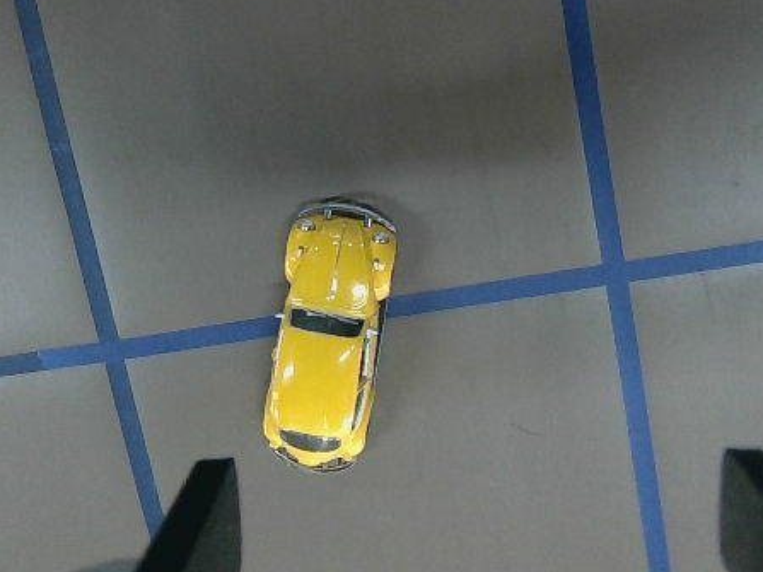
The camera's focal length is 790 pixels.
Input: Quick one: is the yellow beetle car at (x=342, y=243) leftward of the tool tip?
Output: Yes
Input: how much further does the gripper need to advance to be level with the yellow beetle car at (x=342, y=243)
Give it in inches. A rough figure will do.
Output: 7 inches
